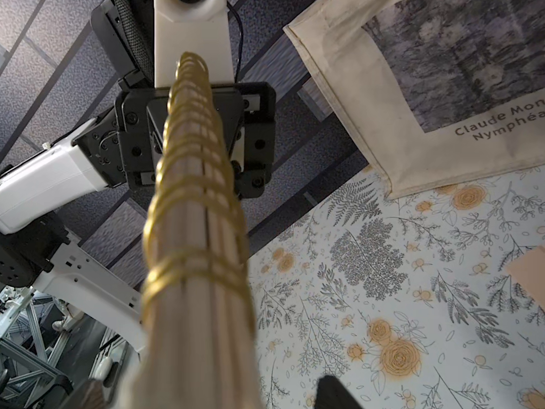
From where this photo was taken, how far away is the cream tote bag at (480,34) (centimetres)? 42.3cm
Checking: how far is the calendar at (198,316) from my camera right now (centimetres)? 4.4cm
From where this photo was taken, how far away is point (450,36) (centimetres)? 42.9cm
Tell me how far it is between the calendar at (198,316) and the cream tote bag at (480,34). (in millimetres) 479mm
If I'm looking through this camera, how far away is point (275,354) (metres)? 0.547m
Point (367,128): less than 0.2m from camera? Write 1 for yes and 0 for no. 0
